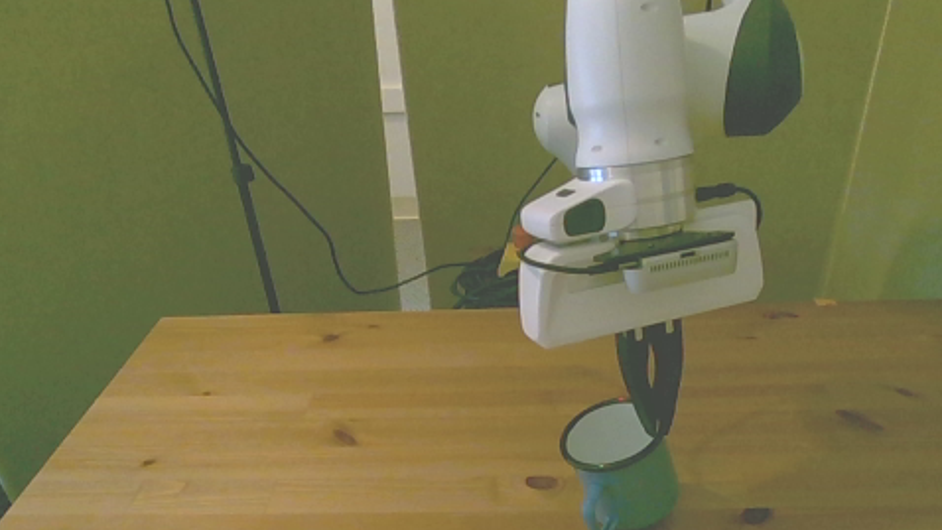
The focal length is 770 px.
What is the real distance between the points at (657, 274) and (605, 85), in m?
0.145
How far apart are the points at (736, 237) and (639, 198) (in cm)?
10.6
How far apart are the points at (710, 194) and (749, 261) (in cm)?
6.2
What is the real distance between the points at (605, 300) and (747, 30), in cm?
22.6
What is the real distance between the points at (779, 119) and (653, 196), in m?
0.144
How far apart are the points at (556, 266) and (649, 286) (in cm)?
8.1
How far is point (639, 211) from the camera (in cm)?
54.8
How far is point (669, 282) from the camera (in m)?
0.596
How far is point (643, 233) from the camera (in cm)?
56.6
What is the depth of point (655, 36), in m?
0.516
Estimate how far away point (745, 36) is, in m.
0.574
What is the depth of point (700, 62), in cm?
58.3
